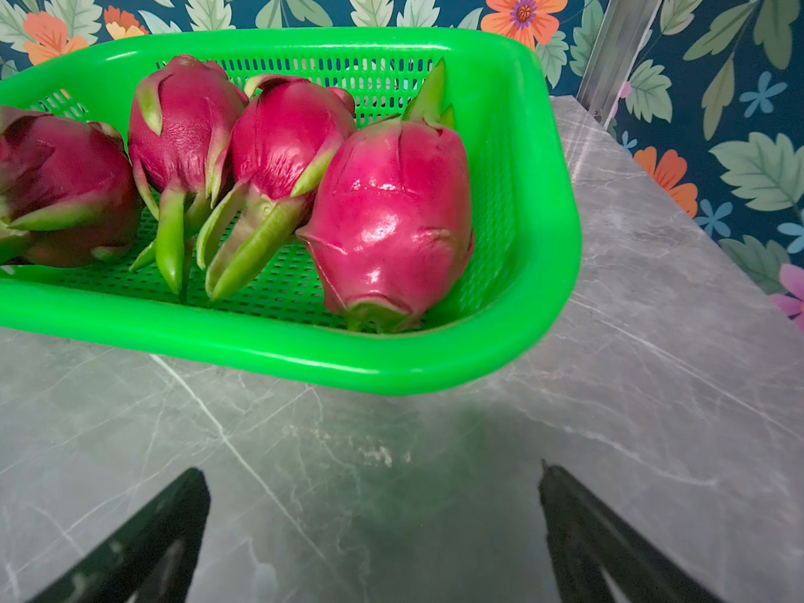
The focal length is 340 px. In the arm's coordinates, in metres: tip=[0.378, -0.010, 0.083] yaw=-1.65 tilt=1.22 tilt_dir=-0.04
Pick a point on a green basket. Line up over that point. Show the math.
Green basket: pixel (337, 368)
Spot straight below the gripper: (376, 540)
Offset right in the image ≈ -0.006 m
Offset up in the image ≈ 0.024 m
Image right, in the arm's axes = (cos(yaw), sin(yaw)) = (cos(-1.65), sin(-1.65)) = (-0.079, -0.997)
Image up, in the arm's axes = (-sin(yaw), cos(yaw)) = (0.997, -0.079)
Move = offset right × image right + offset up × image up = -0.006 × (-0.079, -0.997) + 0.024 × (0.997, -0.079) = (0.024, 0.004) m
Goal = tip + move = (0.378, -0.010) + (0.024, 0.004) = (0.402, -0.006) m
Length of the move = √(0.024² + 0.004²) = 0.024 m
Lined up already (within 0.02 m)? 0.024 ≥ 0.02, so no
